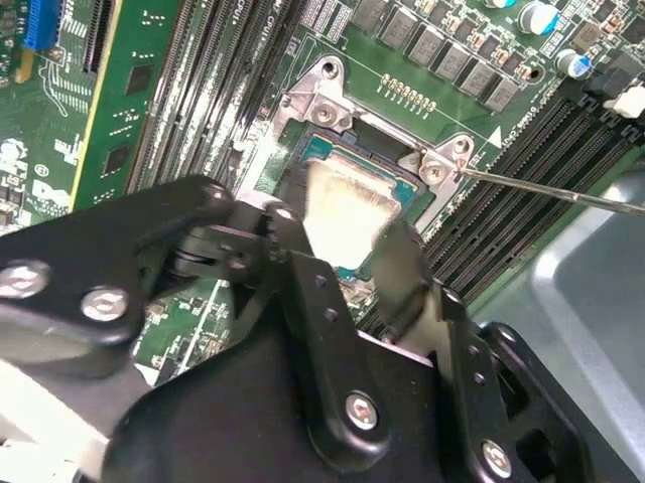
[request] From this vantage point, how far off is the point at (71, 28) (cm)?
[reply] 12.8 cm.
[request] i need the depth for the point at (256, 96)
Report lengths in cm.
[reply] 13.8 cm.
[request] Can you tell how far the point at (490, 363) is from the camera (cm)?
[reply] 9.3 cm.
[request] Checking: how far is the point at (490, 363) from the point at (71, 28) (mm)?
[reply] 159 mm.
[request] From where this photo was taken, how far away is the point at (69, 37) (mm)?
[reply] 130 mm.
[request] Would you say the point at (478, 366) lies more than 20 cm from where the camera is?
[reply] No.
